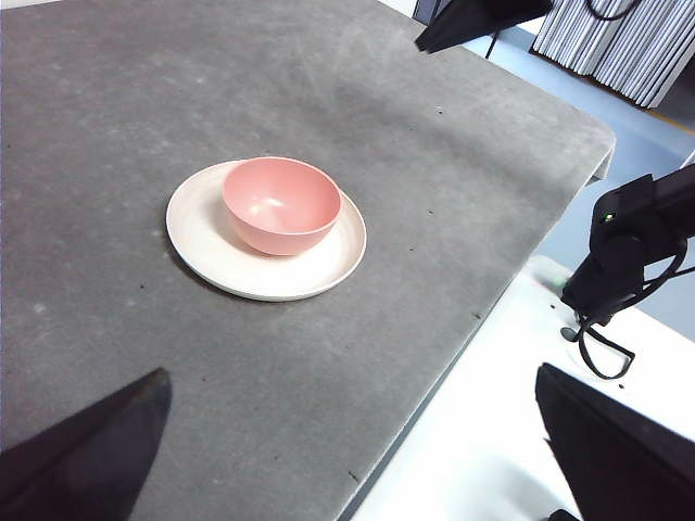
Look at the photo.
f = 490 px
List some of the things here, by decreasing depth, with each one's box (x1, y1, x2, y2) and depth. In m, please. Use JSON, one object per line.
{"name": "pink bowl", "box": [223, 157, 341, 255], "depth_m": 0.548}
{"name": "white plate", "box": [166, 162, 366, 302], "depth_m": 0.504}

